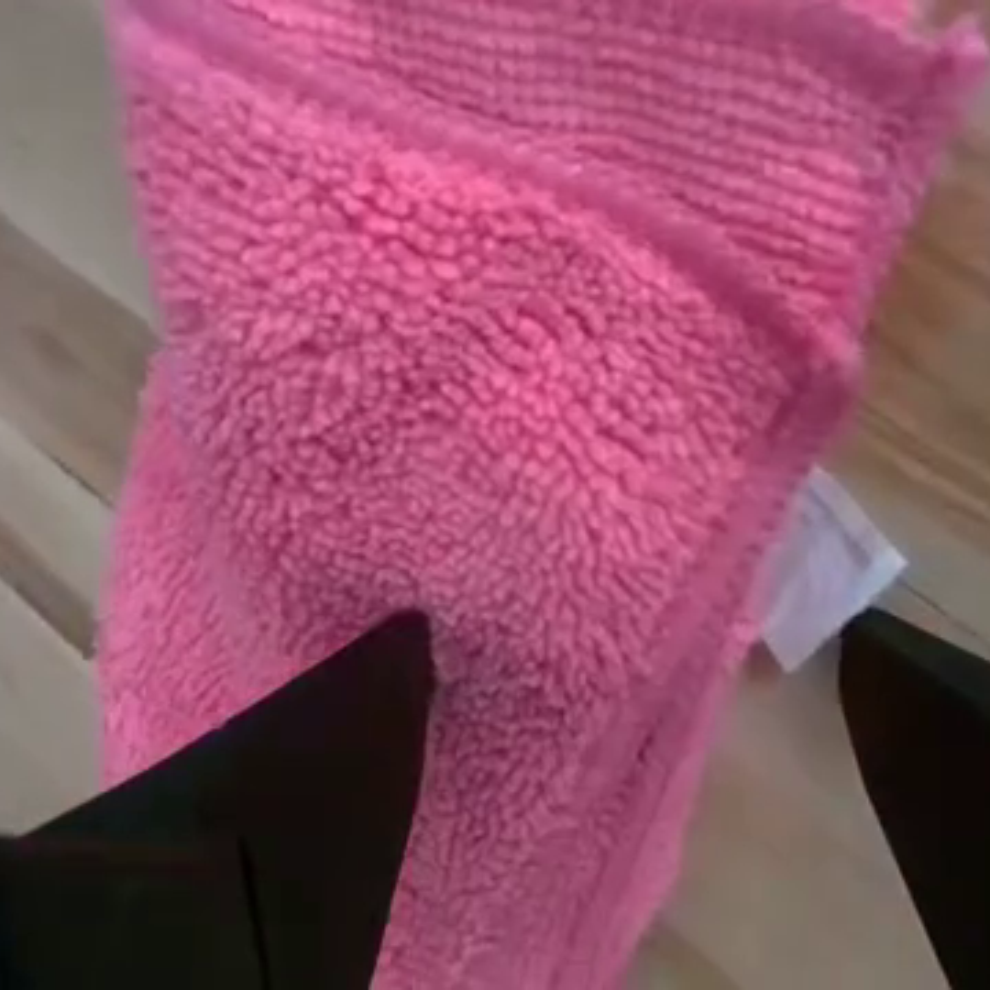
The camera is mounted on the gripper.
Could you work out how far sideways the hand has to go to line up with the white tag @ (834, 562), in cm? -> 2.3 cm to the right or so.
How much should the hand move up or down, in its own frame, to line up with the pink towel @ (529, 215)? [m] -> The gripper should go 0.050 m up.
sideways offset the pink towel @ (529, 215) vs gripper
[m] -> Approximately 0.015 m to the left.
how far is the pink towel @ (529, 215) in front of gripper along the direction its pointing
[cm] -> That'd be 1.9 cm.
